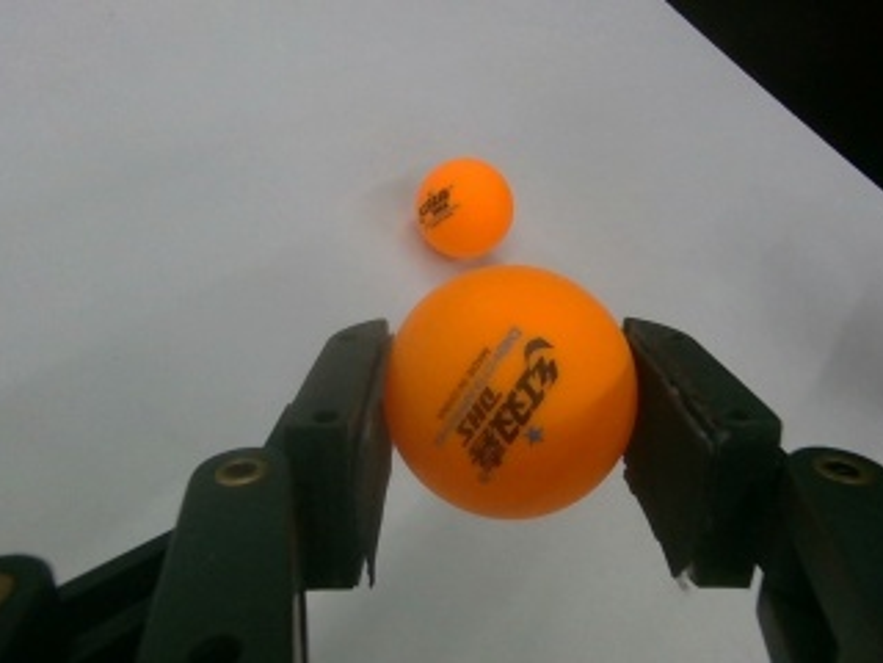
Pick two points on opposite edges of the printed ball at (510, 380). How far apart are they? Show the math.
Physical size ≈ 3.4 cm
Endpoints: (510, 266), (510, 517)
Size in the image = 517 - 266 = 251 px
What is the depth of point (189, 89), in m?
0.250
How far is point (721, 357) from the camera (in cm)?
28.5
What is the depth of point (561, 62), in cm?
37.1
